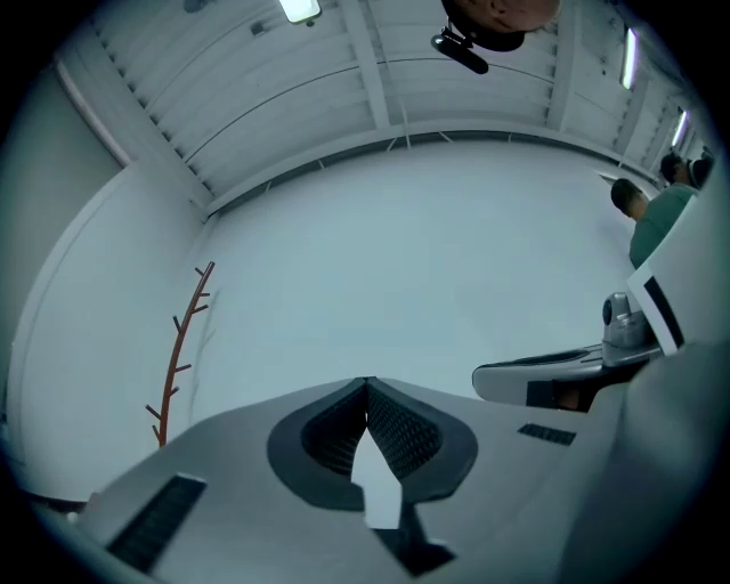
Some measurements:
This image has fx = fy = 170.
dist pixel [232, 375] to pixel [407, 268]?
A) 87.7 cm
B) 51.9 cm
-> A
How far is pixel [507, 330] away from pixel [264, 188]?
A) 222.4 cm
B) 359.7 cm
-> A
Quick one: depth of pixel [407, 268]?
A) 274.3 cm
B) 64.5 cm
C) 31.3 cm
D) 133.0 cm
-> B
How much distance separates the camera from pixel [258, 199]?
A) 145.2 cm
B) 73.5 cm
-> A
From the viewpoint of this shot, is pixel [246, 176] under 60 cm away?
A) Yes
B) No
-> B
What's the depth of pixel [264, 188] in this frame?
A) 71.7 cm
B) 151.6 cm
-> B
